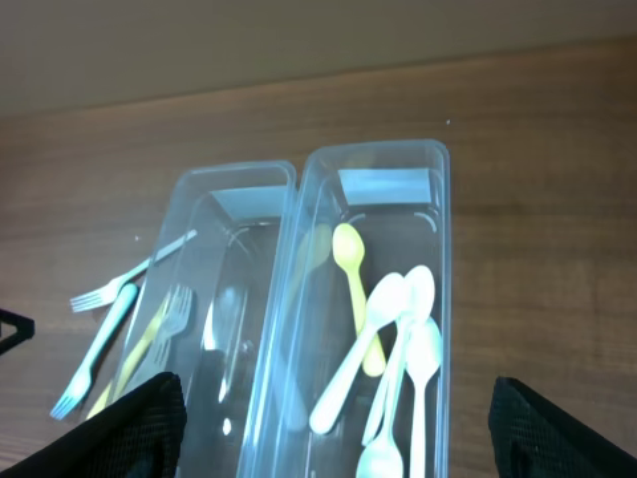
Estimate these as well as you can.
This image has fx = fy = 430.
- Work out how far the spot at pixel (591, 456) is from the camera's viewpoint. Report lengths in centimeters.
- 5.9 cm.
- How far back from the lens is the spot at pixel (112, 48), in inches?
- 24.5 in.
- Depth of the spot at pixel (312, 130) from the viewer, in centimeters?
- 56.4 cm.
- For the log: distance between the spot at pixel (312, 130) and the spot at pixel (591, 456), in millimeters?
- 536 mm.
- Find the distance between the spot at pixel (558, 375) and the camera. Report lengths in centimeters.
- 34.9 cm.
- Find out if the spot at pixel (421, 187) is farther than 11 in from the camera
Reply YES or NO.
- YES.
